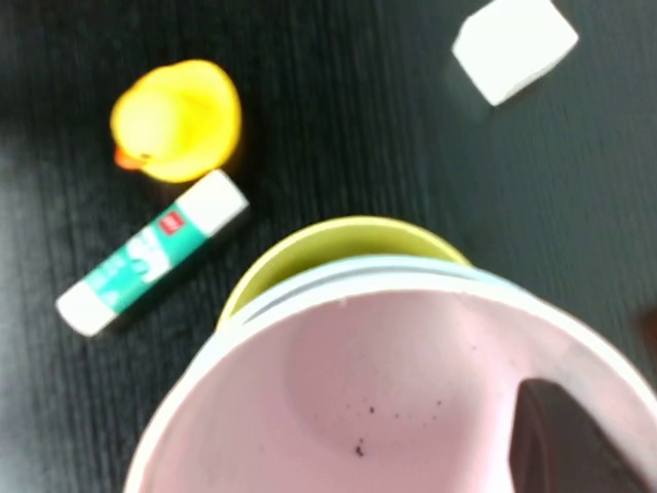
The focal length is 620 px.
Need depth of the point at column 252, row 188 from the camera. Maybe 29.0 centimeters.
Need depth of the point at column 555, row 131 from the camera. Maybe 29.9 centimeters.
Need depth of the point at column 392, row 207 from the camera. Maybe 29.2 centimeters.
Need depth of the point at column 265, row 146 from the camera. Maybe 29.3 centimeters.
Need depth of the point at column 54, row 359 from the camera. Maybe 27.2 centimeters.
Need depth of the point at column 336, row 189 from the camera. Maybe 29.2 centimeters.
